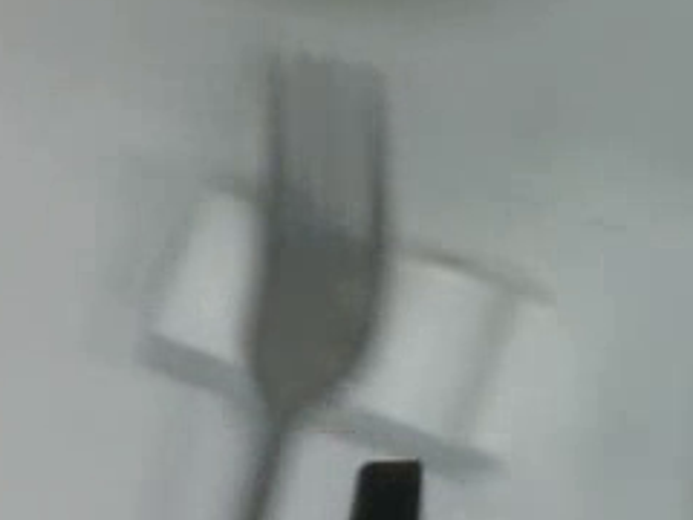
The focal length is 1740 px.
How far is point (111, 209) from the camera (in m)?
0.359
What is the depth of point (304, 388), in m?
0.339
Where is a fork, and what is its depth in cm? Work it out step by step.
Position in the image: (327, 114)
Endpoints: (249, 328), (370, 337)
Size in pixels = sqrt((370 - 249)^2 + (337 - 328)^2) = 121 px
Actual size ≈ 2.4 cm
Depth = focal length * actual size / size in pixels = 1740 * 2.4 / 121 = 34.5 cm
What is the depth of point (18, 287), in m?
0.361
